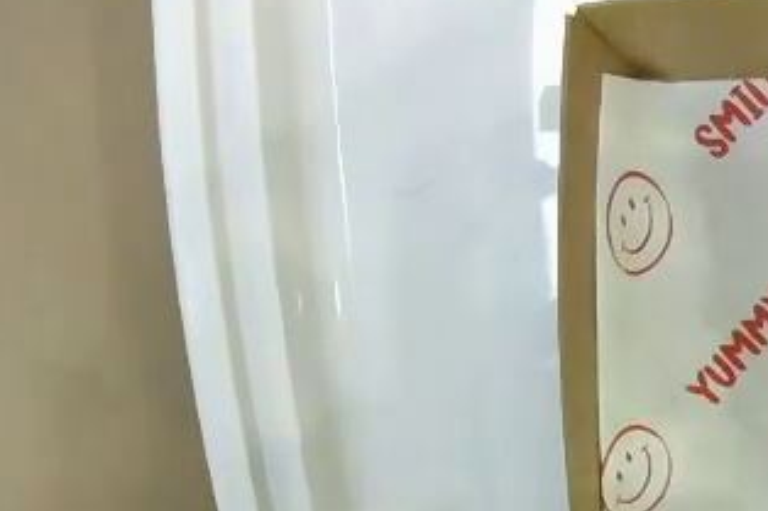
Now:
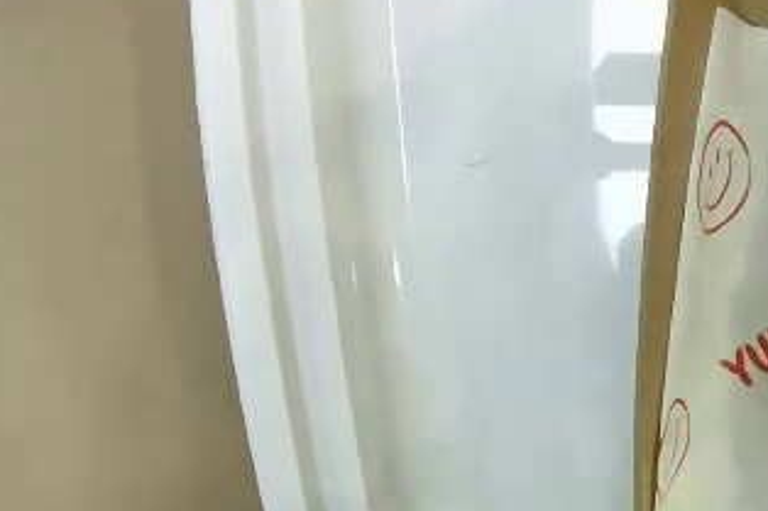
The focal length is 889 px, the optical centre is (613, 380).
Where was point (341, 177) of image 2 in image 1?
[288, 203]
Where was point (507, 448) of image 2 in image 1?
[440, 451]
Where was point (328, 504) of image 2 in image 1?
[277, 504]
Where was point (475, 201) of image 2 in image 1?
[409, 225]
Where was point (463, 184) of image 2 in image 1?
[398, 209]
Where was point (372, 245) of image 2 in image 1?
[316, 265]
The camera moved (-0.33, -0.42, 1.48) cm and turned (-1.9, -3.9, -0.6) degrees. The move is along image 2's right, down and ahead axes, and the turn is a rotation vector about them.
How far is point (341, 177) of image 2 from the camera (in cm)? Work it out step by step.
Match in image 1: (288, 203)
Lens distortion: too large to triangulate
Estimated depth ≈ 13.6 cm
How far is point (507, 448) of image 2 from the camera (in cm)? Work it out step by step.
Match in image 1: (440, 451)
Lens distortion: small
Without the rotation = (440, 451) rotated by (1.9, 3.9, 0.6) degrees = (502, 419)
Disparity in y = 419 − 448 = -29 px
Pixels from centre = 419 − 380 = 39 px
Depth = (focal length × move down − pixels from centre × move ahead) / disparity = (889 × (-0.42) − 39 × 1.48) / (-29) = (-373.38 − 57.72) / (-29) = -431.1 / (-29) = 14.9 cm
